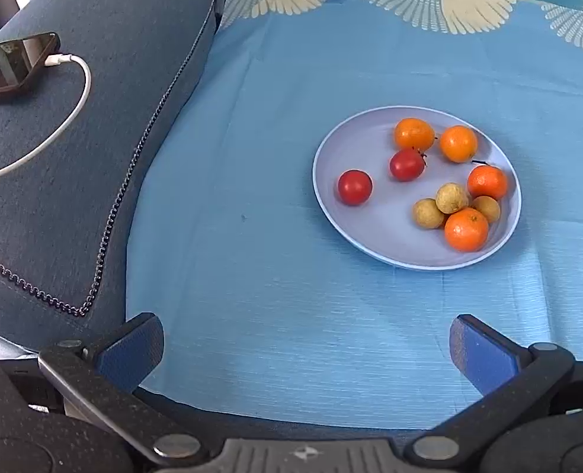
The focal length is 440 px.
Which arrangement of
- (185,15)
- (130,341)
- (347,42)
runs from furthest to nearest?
1. (347,42)
2. (185,15)
3. (130,341)

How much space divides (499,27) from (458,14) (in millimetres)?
64

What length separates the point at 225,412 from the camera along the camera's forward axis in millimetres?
304

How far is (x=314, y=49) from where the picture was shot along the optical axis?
531 mm

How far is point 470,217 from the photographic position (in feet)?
1.14

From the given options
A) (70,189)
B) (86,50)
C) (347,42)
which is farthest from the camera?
(347,42)

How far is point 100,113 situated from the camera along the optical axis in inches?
13.31

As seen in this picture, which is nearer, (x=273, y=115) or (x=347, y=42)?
(x=273, y=115)

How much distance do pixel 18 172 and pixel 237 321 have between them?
199 mm

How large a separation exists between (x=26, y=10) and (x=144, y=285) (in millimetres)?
317

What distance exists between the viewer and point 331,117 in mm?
461

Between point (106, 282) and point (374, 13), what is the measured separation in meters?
0.51

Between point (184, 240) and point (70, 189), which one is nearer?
point (70, 189)

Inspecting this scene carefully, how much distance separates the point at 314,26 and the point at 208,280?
0.40 meters

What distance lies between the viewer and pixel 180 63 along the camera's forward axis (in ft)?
1.56

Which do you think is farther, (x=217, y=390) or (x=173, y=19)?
(x=173, y=19)

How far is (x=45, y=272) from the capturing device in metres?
0.27

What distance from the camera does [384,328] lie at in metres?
0.33

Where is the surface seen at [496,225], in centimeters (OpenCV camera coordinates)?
(18.2, -0.9, 36.2)

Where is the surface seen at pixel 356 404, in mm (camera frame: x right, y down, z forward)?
(47, 123, 303)

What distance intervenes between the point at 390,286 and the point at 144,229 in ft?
0.69

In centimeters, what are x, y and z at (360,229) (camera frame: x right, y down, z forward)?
(5.9, -0.6, 37.7)

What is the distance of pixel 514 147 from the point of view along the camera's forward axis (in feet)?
1.41
